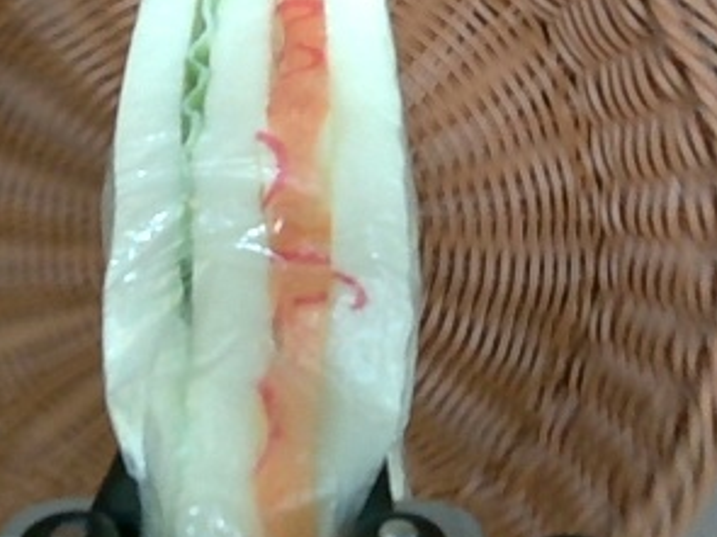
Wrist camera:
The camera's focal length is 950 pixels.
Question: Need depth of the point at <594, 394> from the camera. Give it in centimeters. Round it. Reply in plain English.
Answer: About 30 cm from the camera.

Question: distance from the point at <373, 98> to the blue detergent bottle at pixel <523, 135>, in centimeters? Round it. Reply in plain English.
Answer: I'd need a view that shows the blue detergent bottle, and this one doesn't.

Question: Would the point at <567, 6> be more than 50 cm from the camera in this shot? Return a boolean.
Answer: False

